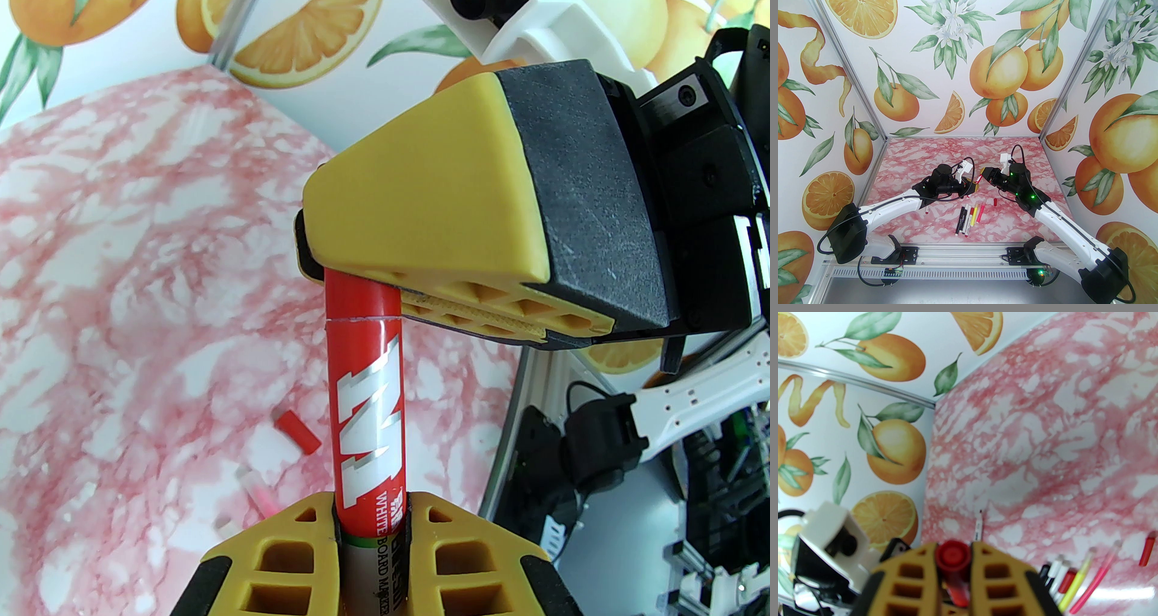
Q1. Compute the depth difference, the spot at (122, 182) minus the pen at (366, 422). (in cm)
A1. 27.7 centimetres

Q2. How far is the spot at (122, 182) located from the pen at (366, 422)? (in cm)
A2. 41.7 centimetres

Q3. How far does the spot at (608, 602) lie from the point of view of this shot? (in cm)
A3. 36.1 centimetres

Q4. Tell me by how much the spot at (122, 185) is farther from the camera than the spot at (59, 509). (in cm)
A4. 17.3 centimetres

Q5. Report the depth difference of the spot at (235, 375) with respect to the spot at (520, 240). (in cm)
A5. 25.7 centimetres

Q6. what is distance of the spot at (528, 145) to the camera
(in cm)
A6. 5.7 centimetres

